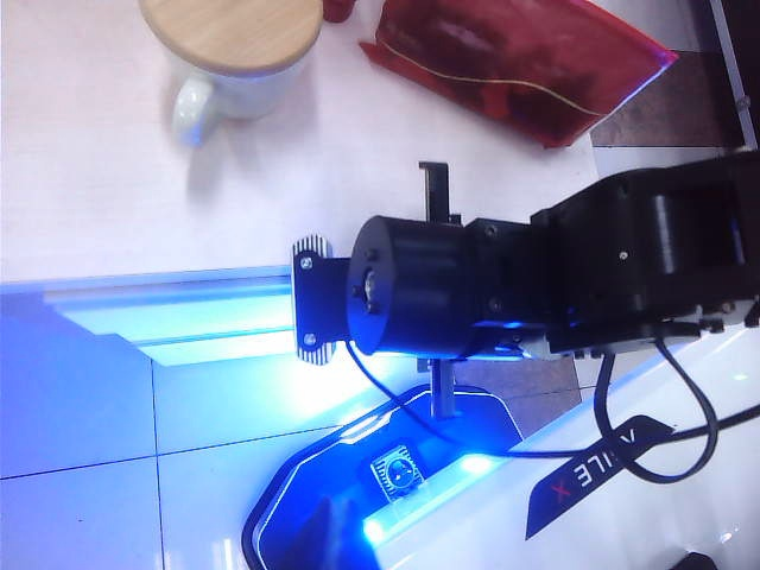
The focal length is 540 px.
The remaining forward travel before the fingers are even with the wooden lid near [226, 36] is 0.271 m.
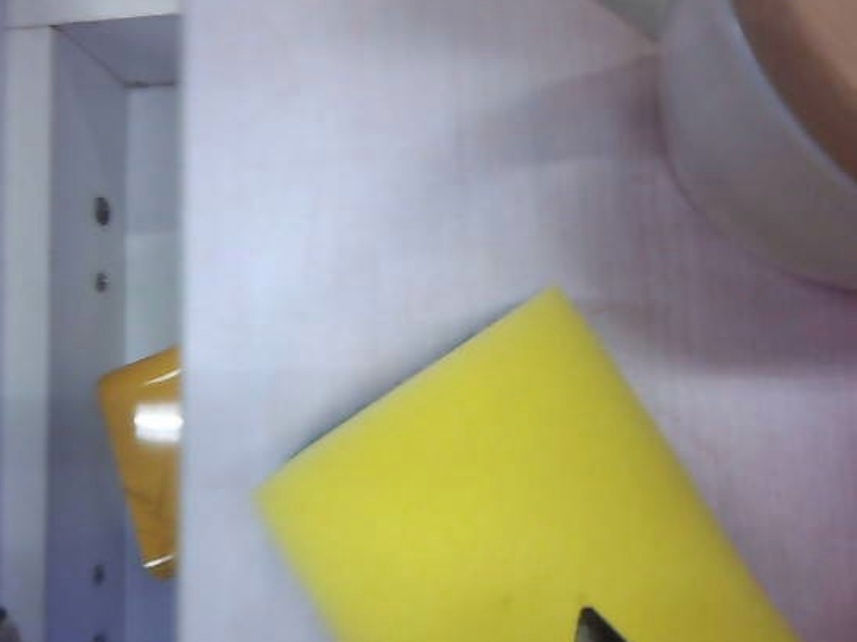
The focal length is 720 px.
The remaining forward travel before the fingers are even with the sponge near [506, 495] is 0.030 m.
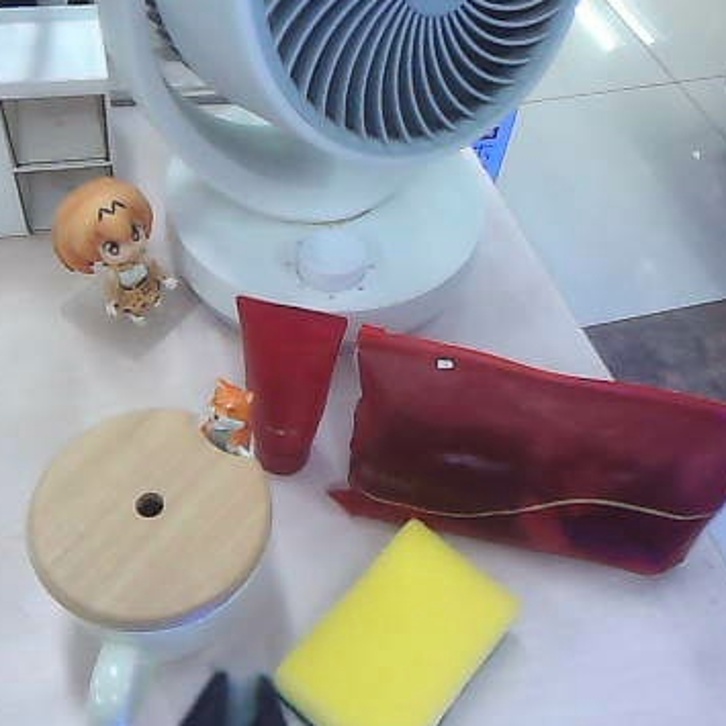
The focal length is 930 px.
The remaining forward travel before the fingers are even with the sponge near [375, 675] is 0.220 m.
